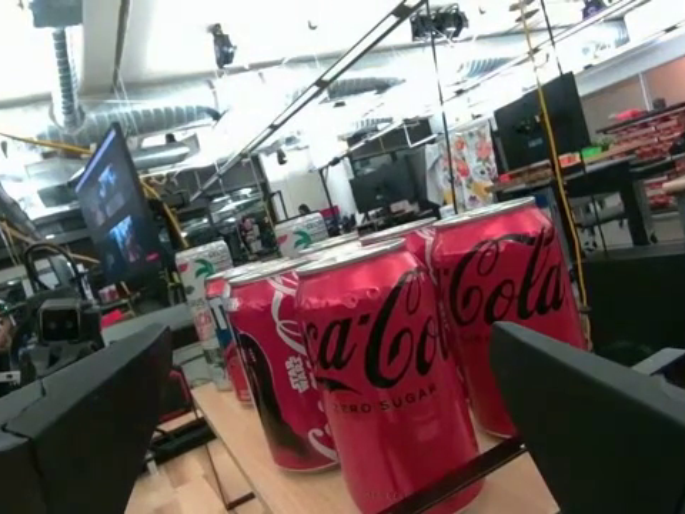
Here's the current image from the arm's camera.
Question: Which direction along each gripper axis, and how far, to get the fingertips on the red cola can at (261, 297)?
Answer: 0.029 meters to the left, then 0.057 meters down, then 0.145 meters forward

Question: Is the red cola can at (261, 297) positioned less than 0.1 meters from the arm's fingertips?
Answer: nope

